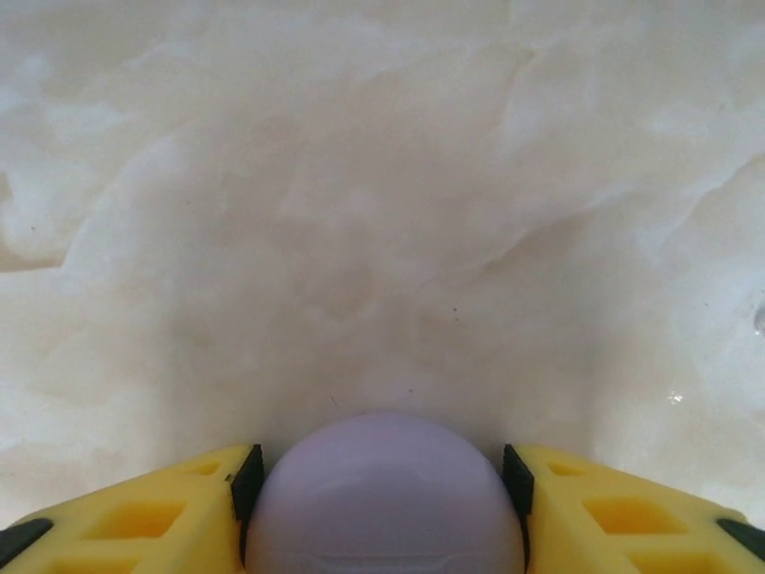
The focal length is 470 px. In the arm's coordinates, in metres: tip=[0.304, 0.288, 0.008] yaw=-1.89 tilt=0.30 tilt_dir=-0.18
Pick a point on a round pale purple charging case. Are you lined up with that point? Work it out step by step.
Round pale purple charging case: pixel (385, 495)
Where the gripper would land: (385, 469)
Gap right in the picture ≈ 0.001 m
Gap up in the picture ≈ 0.007 m (measured in the arm's xy plane; from this camera angle, the point appears below the landing spot)
Picture right, in the arm's axes = (cos(yaw), sin(yaw)) = (cos(-1.89), sin(-1.89)) = (-0.314, -0.949)
Picture up, in the arm's axes = (-sin(yaw), cos(yaw)) = (0.949, -0.314)
Move = gap right * picture right + gap up * picture up = 0.001 * (-0.314, -0.949) + 0.007 * (0.949, -0.314) = (0.006, -0.003) m
New position = tip + move = (0.304, 0.288) + (0.006, -0.003) = (0.310, 0.285) m
Distance to move = sqrt(0.006^2 + (-0.003)^2) = 0.007 m
Lined up (within 0.02 m)? 0.007 < 0.02, so yes
